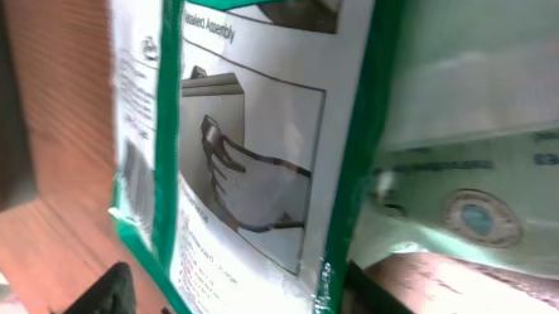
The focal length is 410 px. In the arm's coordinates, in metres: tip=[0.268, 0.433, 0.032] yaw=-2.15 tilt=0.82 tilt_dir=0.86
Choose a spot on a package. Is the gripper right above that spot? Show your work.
Package: at (250, 117)
Where the gripper would land: (263, 265)
Error right in the picture ≈ -0.006 m
Error up in the picture ≈ 0.038 m
Picture right, in the arm's axes = (cos(yaw), sin(yaw)) = (cos(-2.15), sin(-2.15)) = (-0.547, -0.837)
Picture up, in the arm's axes = (-sin(yaw), cos(yaw)) = (0.837, -0.547)
Move = error right × picture right + error up × picture up = -0.006 × (-0.547, -0.837) + 0.038 × (0.837, -0.547) = (0.035, -0.016) m
Target = tip + move = (0.268, 0.433) + (0.035, -0.016) = (0.303, 0.417) m
Distance to move = √(0.035² + (-0.016)²) = 0.038 m
Lined up (within 0.02 m)? 0.038 ≥ 0.02, so no
